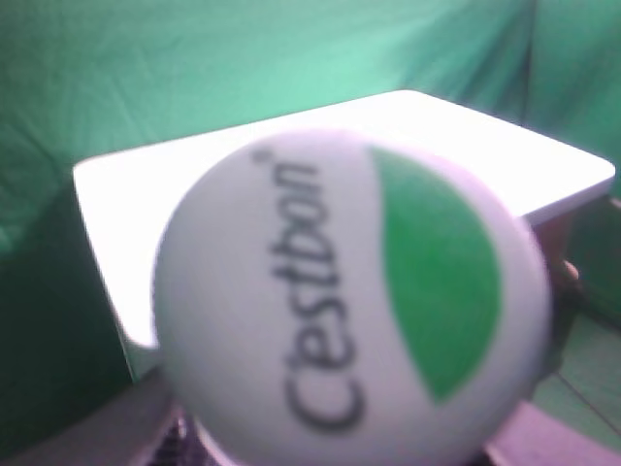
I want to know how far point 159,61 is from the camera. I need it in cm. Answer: About 38.1 centimetres from the camera.
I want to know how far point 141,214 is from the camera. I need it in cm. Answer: About 30.7 centimetres from the camera.
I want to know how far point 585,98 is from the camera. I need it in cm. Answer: About 53.6 centimetres from the camera.
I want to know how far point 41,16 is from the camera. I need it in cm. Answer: About 33.1 centimetres from the camera.
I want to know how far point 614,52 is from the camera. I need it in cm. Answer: About 49.8 centimetres from the camera.
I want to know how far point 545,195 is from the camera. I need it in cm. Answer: About 30.9 centimetres from the camera.
